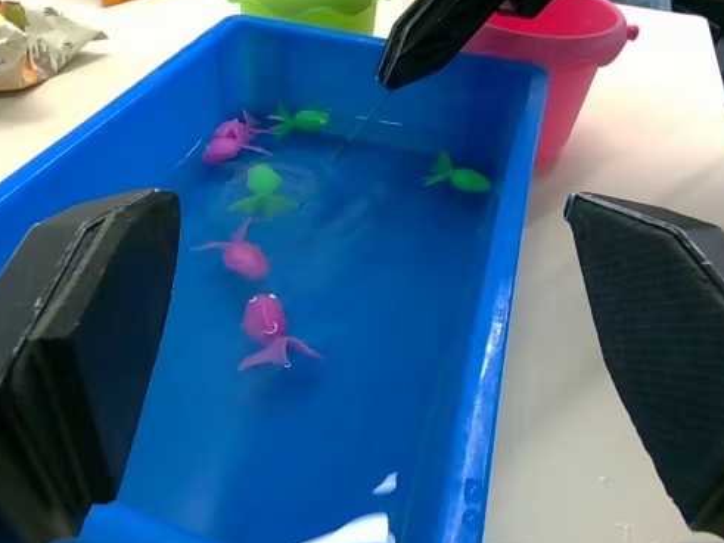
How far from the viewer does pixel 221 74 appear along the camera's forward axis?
32.9cm

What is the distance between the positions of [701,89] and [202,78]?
410 millimetres

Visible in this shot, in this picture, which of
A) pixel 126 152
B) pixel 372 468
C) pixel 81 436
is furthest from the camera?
pixel 126 152

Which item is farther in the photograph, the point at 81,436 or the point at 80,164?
the point at 80,164

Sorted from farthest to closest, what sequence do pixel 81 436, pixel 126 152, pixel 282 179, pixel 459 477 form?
pixel 282 179 > pixel 126 152 > pixel 459 477 > pixel 81 436

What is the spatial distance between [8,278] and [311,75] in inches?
11.96

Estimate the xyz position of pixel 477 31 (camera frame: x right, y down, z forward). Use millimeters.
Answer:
(56, -117, 278)

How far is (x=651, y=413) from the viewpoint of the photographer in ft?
0.257

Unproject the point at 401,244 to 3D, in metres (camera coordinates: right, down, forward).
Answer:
(0.019, -0.014, 0.290)

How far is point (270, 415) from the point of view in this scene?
0.216m

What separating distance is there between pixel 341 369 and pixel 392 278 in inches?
2.26

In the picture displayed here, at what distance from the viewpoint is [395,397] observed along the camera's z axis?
22.5 cm

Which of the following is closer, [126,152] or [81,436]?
[81,436]

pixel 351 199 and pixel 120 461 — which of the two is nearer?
pixel 120 461

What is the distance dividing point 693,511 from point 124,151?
10.21 inches

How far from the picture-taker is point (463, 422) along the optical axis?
155mm

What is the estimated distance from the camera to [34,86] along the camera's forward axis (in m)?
0.425

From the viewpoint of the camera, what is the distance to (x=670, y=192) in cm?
37.2

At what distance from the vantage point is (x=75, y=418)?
0.061 meters

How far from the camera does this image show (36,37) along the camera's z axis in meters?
0.417

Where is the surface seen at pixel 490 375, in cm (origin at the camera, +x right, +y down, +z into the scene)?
(3.6, 2.9, 16.6)

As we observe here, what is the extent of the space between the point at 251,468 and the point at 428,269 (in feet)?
0.402
